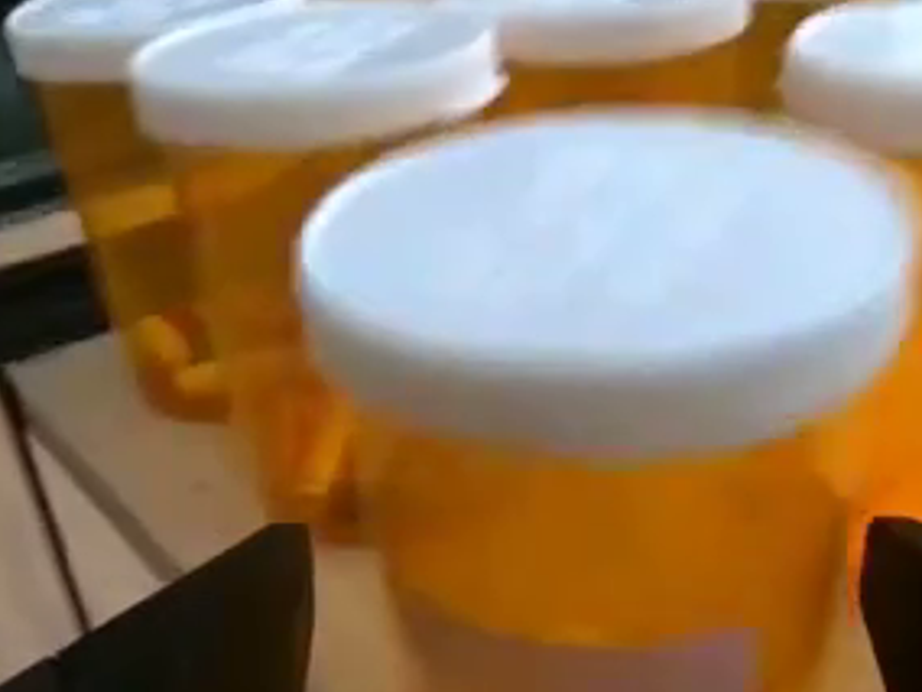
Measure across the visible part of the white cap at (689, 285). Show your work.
True span ≈ 4.2 cm
Endpoints: (300, 285), (910, 285)
Apparent span = 910 − 300 = 610 px
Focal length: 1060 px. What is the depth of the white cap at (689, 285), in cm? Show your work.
Depth = focal length × true span ÷ apparent span = 1060 × 4.2 ÷ 610 = 7.3 cm
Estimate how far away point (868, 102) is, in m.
0.10
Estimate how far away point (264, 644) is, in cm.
8.7
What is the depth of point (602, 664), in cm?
7.9
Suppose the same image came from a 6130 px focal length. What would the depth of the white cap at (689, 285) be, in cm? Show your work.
Depth = focal length × true span ÷ apparent span = 6130 × 4.2 ÷ 610 = 42.2 cm
